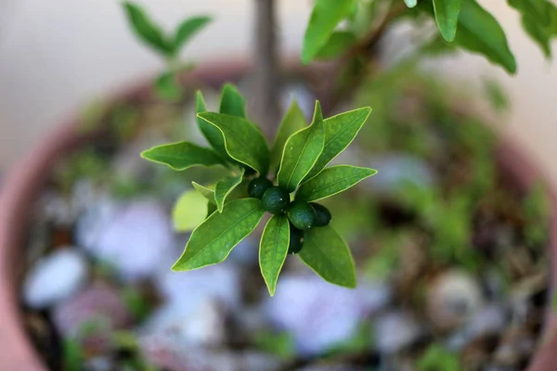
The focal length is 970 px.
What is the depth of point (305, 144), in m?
0.437
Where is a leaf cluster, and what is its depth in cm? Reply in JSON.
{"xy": [281, 172], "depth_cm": 44.3}
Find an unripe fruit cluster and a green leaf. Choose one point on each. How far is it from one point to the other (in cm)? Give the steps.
Unripe fruit cluster: pixel (291, 210), depth ≈ 43.4 cm
Green leaf: pixel (220, 235), depth ≈ 43.4 cm
Difference in the image plane ≈ 3.4 cm
Depth difference = 43.4 - 43.4 = 0.0 cm
Total distance = sqrt(difference in the image plane^2 + depth difference^2) = sqrt(3.4^2 + 0.0^2) = 3.4 cm
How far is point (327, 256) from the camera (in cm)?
45.9
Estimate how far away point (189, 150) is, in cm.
47.3
